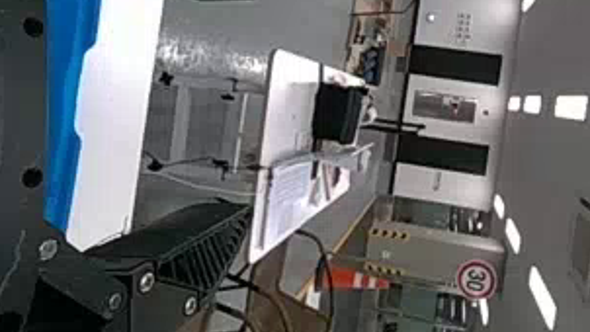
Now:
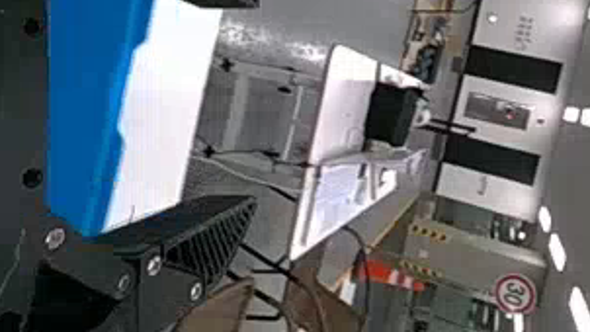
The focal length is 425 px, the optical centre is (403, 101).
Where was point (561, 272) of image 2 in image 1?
[518, 254]
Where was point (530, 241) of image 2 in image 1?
[487, 229]
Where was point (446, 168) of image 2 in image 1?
[400, 168]
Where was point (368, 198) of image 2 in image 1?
[323, 198]
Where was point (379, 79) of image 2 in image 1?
[323, 79]
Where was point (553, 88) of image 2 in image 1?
[496, 80]
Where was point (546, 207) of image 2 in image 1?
[499, 195]
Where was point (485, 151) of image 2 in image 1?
[436, 147]
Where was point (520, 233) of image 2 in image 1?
[478, 223]
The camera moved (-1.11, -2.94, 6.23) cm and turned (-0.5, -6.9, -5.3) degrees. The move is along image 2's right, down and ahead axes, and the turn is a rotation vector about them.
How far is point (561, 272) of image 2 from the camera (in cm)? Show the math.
Same point in image 1: (518, 254)
Lens distortion: small
With the camera's turn undone = (518, 254) rotated by (0.5, 6.9, 5.3) degrees = (559, 268)
Shift in y = 268 - 272 = -4 px, too small to triangulate
Estimated depth ≈ 621.3 cm
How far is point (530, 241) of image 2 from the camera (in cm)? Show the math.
Same point in image 1: (487, 229)
Lens distortion: small
With the camera's turn undone = (487, 229) rotated by (0.5, 6.9, 5.3) degrees = (529, 239)
Shift in y = 239 - 241 = -2 px, too small to triangulate
Estimated depth ≈ 859.2 cm
